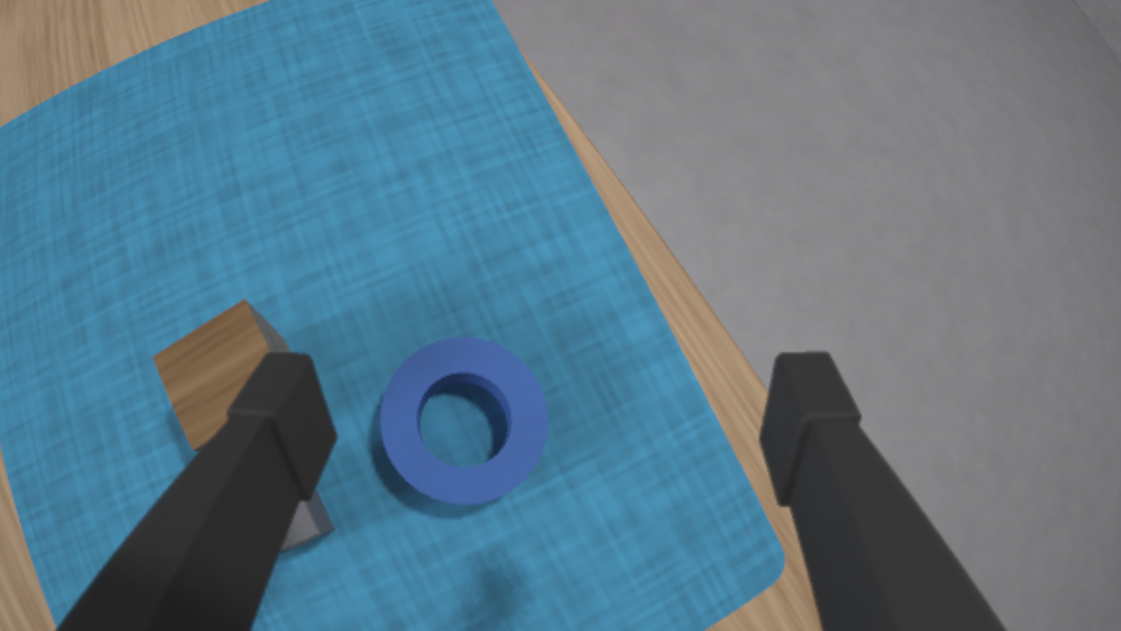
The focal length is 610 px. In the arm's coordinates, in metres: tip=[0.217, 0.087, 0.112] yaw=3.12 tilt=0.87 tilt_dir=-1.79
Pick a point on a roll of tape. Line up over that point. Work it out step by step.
Roll of tape: at (481, 372)
Where the gripper would land, going straight down: (493, 452)
Error right in the image: about -0.006 m
Error up in the image: about 0.026 m
Image right, in the arm's axes = (cos(yaw), sin(yaw)) = (cos(3.12), sin(3.12)) = (-1.000, 0.022)
Image up, in the arm's axes = (-sin(yaw), cos(yaw)) = (-0.022, -1.000)
Move = error right * image right + error up * image up = -0.006 * (-1.000, 0.022) + 0.026 * (-0.022, -1.000) = (0.005, -0.026) m
New position = tip + move = (0.217, 0.087) + (0.005, -0.026) = (0.222, 0.061) m
Length of the move = sqrt(0.005^2 + (-0.026)^2) = 0.026 m
Lined up already (within 0.02 m)? 0.026 >= 0.02, so no
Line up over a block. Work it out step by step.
Block: at (213, 368)
Where the gripper would land, going straight down: (493, 452)
Error right in the image: about -0.089 m
Error up in the image: about 0.015 m
Image right, in the arm's axes = (cos(yaw), sin(yaw)) = (cos(3.12), sin(3.12)) = (-1.000, 0.022)
Image up, in the arm's axes = (-sin(yaw), cos(yaw)) = (-0.022, -1.000)
Move = error right * image right + error up * image up = -0.089 * (-1.000, 0.022) + 0.015 * (-0.022, -1.000) = (0.089, -0.017) m
New position = tip + move = (0.217, 0.087) + (0.089, -0.017) = (0.306, 0.070) m
Length of the move = sqrt(0.089^2 + (-0.017)^2) = 0.091 m
Lined up already (within 0.02 m)? 0.091 >= 0.02, so no
